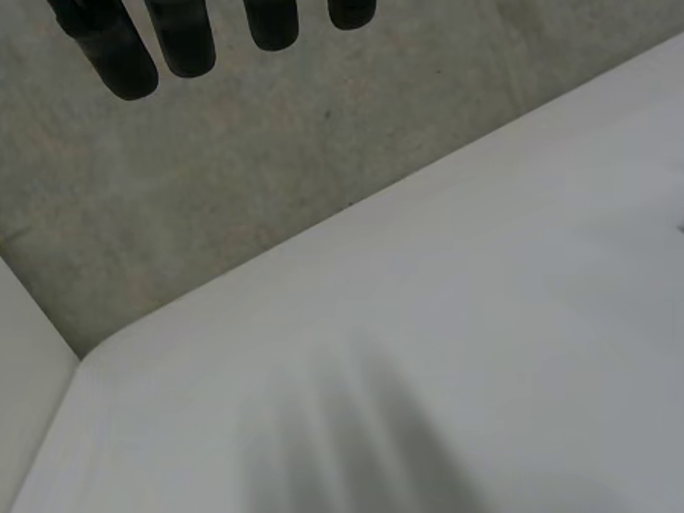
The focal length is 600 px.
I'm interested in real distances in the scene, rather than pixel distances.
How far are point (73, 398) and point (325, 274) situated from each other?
25.3 cm

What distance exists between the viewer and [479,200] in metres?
0.522

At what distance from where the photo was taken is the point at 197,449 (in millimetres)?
381

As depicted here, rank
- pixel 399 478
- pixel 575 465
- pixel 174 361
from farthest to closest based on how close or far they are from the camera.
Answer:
pixel 174 361 → pixel 399 478 → pixel 575 465

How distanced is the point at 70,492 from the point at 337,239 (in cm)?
31.3

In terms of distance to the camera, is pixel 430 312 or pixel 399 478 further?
pixel 430 312

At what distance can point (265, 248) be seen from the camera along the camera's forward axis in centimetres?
66.4

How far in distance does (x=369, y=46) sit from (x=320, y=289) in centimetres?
27.9

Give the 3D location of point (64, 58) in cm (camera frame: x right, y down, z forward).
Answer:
(-26.2, -18.8, 57.4)

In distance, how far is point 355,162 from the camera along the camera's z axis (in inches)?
25.85

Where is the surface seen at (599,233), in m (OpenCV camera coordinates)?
(0.170, -0.015, 0.385)

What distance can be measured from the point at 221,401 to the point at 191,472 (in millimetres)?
67

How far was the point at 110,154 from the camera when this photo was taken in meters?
0.606

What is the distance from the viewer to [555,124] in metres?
0.604

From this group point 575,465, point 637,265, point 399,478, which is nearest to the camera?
point 575,465

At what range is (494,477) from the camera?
0.833 feet

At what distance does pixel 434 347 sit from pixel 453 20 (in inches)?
16.40

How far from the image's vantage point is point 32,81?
22.62 inches

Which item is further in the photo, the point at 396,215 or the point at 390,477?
the point at 396,215

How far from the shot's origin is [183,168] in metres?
0.623

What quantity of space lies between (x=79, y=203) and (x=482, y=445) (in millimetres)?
493

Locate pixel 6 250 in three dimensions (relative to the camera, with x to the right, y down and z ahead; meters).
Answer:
(-0.335, -0.006, 0.612)

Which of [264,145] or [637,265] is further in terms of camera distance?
[264,145]
